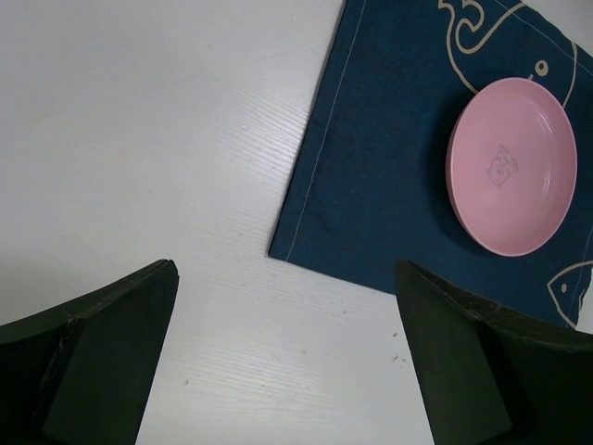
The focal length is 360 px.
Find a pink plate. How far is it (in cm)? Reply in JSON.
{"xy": [511, 157], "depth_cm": 43.0}
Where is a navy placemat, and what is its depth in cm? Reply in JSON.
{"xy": [367, 206], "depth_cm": 37.0}
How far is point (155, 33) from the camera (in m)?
0.290
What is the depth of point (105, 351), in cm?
9.4
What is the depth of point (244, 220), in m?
0.328
